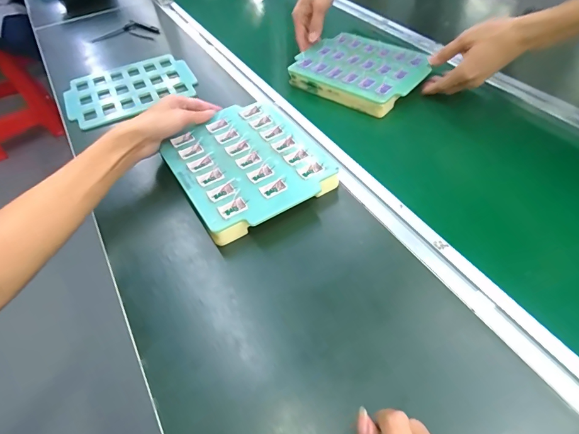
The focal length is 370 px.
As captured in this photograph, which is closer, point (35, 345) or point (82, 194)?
point (82, 194)

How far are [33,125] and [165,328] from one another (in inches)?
70.35

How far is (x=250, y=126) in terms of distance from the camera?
527 millimetres

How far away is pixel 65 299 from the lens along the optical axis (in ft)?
3.595

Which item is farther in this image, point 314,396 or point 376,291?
point 376,291

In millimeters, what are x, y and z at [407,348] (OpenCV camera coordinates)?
(113, 126, 352)

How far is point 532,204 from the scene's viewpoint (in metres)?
0.539

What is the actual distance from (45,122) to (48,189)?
5.357ft

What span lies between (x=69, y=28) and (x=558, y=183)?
105.4 centimetres

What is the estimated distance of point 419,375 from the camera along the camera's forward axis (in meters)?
0.336

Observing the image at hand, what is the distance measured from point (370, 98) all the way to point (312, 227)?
269mm

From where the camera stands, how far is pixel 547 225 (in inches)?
20.96

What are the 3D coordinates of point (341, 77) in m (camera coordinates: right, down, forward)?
(0.089, -0.241, 0.631)

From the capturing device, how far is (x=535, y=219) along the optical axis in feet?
1.766

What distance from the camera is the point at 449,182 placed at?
1.964 feet

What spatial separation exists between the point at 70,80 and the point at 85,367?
79.4cm

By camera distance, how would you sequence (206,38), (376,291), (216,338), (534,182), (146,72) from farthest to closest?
1. (206,38)
2. (146,72)
3. (534,182)
4. (376,291)
5. (216,338)

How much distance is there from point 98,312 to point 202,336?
0.907 m

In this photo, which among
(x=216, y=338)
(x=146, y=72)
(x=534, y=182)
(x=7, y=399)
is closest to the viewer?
(x=216, y=338)

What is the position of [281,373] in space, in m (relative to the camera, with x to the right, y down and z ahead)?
(-0.008, 0.142, 0.333)

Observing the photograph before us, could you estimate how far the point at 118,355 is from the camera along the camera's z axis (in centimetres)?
106.7

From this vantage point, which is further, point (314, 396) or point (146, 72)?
point (146, 72)

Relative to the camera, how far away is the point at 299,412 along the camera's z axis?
0.310m
